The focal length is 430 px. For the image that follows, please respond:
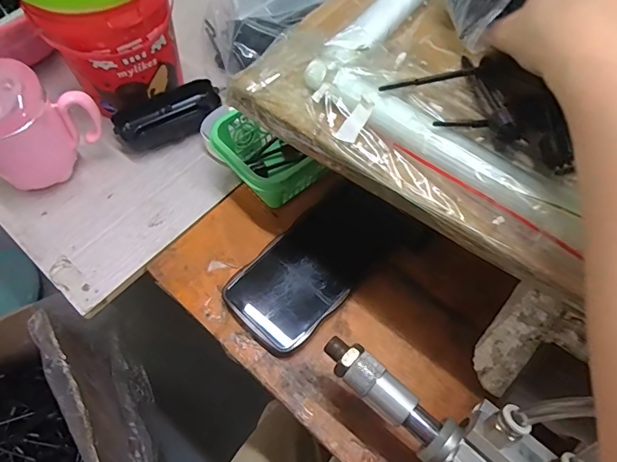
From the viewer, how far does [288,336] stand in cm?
32.6

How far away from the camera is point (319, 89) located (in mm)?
274

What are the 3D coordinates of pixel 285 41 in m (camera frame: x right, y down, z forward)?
(-0.017, -0.135, 0.311)

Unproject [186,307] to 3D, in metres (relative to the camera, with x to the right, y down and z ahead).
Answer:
(-0.103, 0.064, 0.352)

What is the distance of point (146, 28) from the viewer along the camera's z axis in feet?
1.264

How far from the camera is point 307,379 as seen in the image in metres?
0.320

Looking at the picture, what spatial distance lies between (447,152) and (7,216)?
398mm

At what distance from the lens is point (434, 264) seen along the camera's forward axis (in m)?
0.369

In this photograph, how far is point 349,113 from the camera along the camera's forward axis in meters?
0.266

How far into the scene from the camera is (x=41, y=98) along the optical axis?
13.89 inches

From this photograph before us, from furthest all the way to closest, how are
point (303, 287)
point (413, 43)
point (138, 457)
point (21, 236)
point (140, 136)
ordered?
point (138, 457) > point (140, 136) > point (21, 236) > point (303, 287) > point (413, 43)

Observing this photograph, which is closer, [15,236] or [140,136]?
[15,236]

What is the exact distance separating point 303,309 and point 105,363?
1.800 feet

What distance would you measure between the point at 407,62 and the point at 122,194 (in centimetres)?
28.6

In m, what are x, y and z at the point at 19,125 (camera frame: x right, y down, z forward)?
(-0.239, -0.087, 0.341)

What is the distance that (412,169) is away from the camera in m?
0.251

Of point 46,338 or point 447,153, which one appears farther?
point 46,338

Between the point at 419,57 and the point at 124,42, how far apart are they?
26.0cm

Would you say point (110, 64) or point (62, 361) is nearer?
point (110, 64)

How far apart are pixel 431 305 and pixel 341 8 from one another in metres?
0.241

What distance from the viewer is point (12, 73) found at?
35.1 centimetres

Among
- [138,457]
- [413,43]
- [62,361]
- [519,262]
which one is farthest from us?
[138,457]
